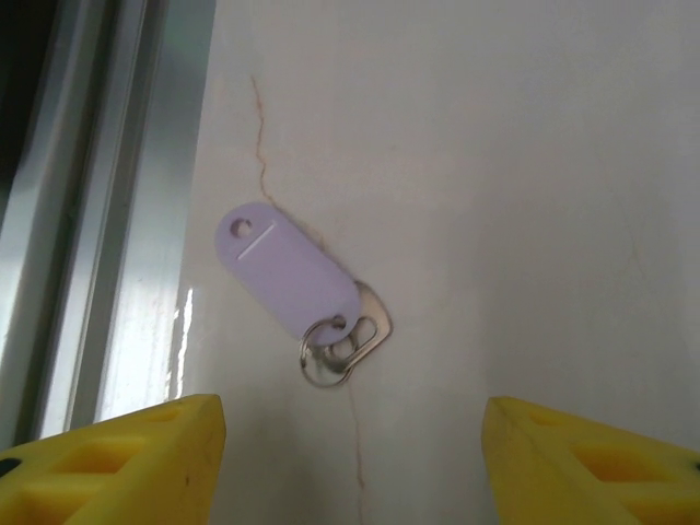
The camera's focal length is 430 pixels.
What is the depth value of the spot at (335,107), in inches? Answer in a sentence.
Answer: The camera is separated from the spot at (335,107) by 5.5 in.
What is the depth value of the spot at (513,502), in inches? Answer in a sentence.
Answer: The camera is separated from the spot at (513,502) by 3.1 in.
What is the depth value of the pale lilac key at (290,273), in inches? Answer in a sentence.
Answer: The camera is separated from the pale lilac key at (290,273) by 4.9 in.
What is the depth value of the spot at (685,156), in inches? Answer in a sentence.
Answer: The camera is separated from the spot at (685,156) by 5.5 in.
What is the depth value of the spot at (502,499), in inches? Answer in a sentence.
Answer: The camera is separated from the spot at (502,499) by 3.3 in.
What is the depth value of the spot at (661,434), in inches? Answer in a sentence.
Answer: The camera is separated from the spot at (661,434) by 4.6 in.
